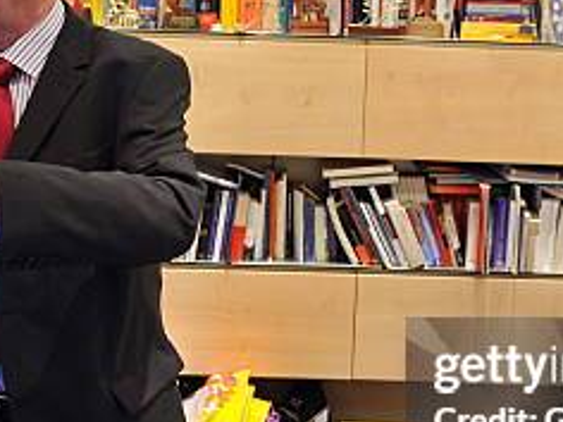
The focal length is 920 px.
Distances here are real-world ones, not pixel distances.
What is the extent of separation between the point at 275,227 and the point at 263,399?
2.24 feet

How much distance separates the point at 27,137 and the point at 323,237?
6.67ft

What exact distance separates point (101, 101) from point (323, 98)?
1.83 meters

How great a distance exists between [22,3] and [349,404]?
253 cm

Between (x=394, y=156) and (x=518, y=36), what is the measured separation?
1.87 ft

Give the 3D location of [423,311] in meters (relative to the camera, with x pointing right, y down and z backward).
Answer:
(0.49, 0.35, -3.15)

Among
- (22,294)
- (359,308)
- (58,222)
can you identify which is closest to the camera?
(58,222)

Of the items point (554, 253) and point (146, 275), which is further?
point (554, 253)

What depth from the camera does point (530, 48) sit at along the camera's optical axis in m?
3.06

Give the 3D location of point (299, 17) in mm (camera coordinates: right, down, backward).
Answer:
(60, -650, -3107)

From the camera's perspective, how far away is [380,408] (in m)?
3.54

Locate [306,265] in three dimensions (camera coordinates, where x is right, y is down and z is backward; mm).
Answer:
(87, 192, -3191)

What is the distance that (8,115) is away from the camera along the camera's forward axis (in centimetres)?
134

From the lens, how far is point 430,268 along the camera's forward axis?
3187mm

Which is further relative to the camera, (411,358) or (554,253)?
(554,253)

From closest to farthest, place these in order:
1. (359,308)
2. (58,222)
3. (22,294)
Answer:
(58,222)
(22,294)
(359,308)

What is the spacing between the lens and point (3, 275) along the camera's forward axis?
1.23m

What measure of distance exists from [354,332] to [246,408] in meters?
0.45

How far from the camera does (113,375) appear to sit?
1309 mm

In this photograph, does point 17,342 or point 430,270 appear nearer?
point 17,342

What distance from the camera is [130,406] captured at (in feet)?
4.31

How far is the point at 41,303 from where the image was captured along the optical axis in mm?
1249

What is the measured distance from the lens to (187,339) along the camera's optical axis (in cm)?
316
